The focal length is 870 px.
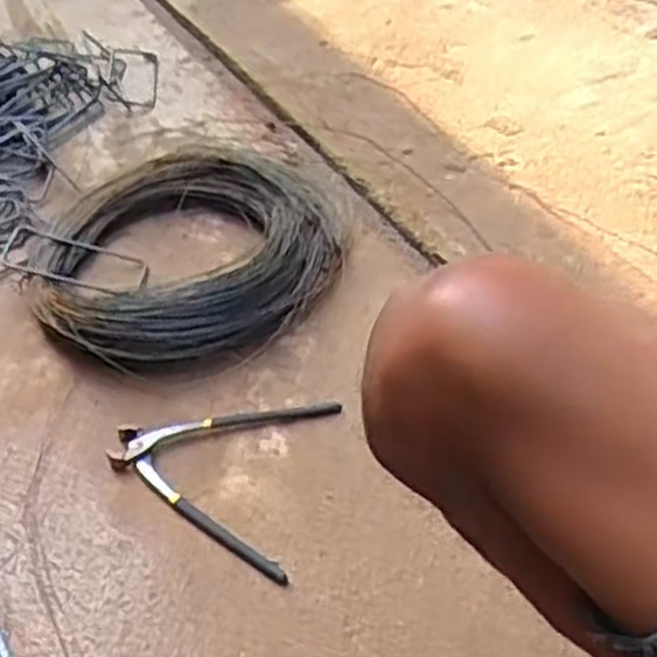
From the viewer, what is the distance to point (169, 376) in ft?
2.79

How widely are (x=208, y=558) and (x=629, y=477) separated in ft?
1.47

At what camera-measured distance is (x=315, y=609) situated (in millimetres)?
685

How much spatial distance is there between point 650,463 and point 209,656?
0.42m

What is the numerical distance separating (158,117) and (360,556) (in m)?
0.79

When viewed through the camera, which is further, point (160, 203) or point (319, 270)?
point (160, 203)

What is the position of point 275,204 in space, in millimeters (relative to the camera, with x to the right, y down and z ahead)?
(-60, -140, 992)

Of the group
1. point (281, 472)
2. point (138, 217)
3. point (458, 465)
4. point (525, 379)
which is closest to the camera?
point (525, 379)

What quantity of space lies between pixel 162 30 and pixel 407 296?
4.067 ft

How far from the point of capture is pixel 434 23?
1413 mm

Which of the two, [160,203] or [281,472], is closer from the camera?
[281,472]

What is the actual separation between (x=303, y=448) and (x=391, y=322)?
422 millimetres

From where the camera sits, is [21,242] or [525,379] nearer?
[525,379]

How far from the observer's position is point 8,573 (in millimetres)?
718

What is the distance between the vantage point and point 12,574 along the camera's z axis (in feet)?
2.35

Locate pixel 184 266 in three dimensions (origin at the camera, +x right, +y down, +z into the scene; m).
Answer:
(-0.167, -0.072, 1.011)

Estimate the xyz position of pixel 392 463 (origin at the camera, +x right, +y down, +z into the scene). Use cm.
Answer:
(3.1, 6.5, 41.4)

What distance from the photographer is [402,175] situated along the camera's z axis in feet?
3.61

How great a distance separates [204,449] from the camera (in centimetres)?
80.4

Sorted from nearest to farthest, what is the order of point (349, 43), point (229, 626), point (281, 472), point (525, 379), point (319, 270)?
1. point (525, 379)
2. point (229, 626)
3. point (281, 472)
4. point (319, 270)
5. point (349, 43)

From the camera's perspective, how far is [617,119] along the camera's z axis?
1.16 meters

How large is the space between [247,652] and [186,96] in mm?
876

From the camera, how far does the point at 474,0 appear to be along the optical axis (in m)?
1.45
